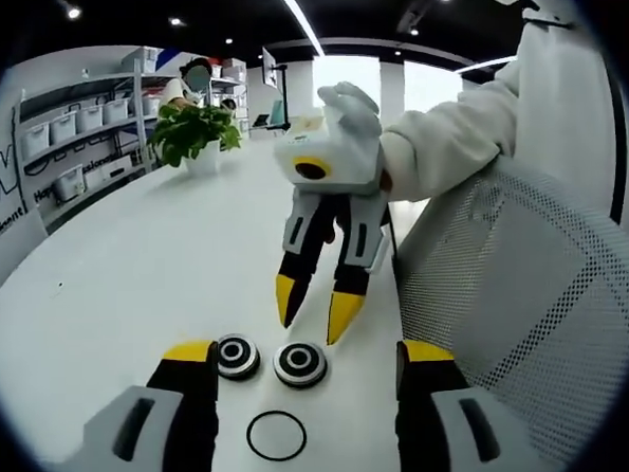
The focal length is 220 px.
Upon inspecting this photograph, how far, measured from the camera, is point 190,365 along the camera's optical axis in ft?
0.24

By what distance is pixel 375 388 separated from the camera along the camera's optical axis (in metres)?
0.15

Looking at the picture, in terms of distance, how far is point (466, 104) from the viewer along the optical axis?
189 millimetres

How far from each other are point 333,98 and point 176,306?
269 mm

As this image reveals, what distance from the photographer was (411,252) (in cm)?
28.3

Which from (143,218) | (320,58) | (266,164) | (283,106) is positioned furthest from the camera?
(320,58)

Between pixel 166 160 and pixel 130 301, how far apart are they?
2.077ft

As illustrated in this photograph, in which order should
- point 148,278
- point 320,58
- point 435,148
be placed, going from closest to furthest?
point 435,148
point 148,278
point 320,58

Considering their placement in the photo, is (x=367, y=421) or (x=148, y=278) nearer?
(x=367, y=421)

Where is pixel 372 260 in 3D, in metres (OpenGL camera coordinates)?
(0.044, -0.019, -0.166)

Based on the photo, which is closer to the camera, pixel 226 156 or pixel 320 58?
pixel 226 156

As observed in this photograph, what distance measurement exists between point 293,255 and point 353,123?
0.397ft

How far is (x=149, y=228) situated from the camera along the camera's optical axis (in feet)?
1.34

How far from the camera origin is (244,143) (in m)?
1.55

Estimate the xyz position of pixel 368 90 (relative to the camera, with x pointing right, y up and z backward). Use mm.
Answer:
(1282, 3498, -4440)

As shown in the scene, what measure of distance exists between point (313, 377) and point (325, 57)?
5.99 m

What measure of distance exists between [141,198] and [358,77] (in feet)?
17.96

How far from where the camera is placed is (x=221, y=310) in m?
0.22

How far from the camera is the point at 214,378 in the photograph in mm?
78

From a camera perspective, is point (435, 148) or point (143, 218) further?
point (143, 218)

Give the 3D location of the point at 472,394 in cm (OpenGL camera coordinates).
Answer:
(5.2, -5.2, -4.6)

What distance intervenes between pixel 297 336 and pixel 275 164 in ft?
2.36

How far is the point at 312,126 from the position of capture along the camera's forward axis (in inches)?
5.45
